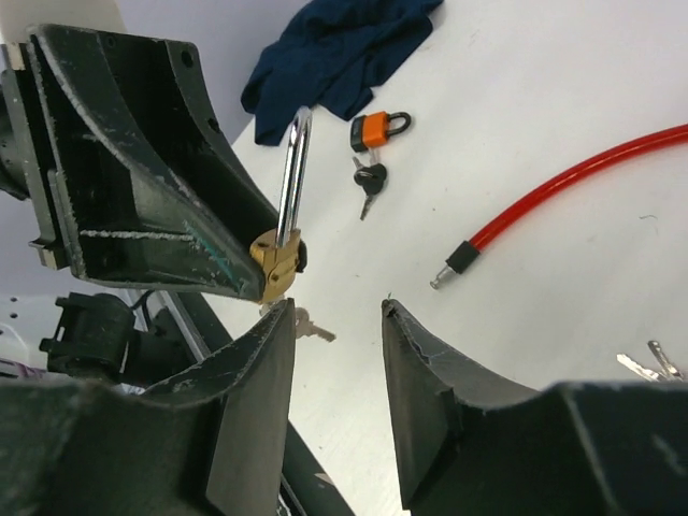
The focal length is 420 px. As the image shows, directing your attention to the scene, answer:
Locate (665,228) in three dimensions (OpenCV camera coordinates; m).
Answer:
(0.221, -0.021, 0.285)

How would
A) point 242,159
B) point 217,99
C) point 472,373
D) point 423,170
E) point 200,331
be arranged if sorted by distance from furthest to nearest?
point 217,99 > point 242,159 > point 200,331 > point 423,170 > point 472,373

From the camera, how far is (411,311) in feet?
1.221

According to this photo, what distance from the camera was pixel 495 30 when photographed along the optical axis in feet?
1.543

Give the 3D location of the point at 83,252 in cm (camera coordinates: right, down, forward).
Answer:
(-10.7, -0.3, 17.0)

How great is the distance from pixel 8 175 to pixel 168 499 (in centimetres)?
20.5

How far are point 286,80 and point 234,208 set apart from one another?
489 mm

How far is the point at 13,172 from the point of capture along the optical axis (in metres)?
0.188

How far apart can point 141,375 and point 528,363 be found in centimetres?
40.6

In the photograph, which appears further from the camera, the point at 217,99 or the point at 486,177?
the point at 217,99

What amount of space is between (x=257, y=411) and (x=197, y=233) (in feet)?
0.331

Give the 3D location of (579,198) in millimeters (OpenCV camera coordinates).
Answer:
(187, -48, 329)

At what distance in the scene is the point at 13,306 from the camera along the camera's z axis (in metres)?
0.399

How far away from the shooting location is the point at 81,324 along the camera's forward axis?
0.420 metres

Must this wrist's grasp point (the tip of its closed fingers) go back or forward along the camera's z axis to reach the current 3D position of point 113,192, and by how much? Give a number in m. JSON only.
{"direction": "forward", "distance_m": 0.023}

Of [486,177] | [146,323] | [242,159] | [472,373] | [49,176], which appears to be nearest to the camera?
[472,373]

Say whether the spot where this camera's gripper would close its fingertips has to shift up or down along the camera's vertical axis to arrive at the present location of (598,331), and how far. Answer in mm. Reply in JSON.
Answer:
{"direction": "down", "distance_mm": 32}

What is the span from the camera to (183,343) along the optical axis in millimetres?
533

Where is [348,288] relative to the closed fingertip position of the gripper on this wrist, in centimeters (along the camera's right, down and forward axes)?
(0.7, 1.3, 27.6)

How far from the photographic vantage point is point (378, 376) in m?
0.362

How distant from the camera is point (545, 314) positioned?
1.003 feet

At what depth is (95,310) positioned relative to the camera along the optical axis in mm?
433

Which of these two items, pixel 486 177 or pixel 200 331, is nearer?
pixel 486 177

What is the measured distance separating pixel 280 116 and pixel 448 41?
0.852ft

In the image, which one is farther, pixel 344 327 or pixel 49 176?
pixel 344 327

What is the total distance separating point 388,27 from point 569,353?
1.541 ft

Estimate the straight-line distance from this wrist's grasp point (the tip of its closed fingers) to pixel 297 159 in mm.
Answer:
55
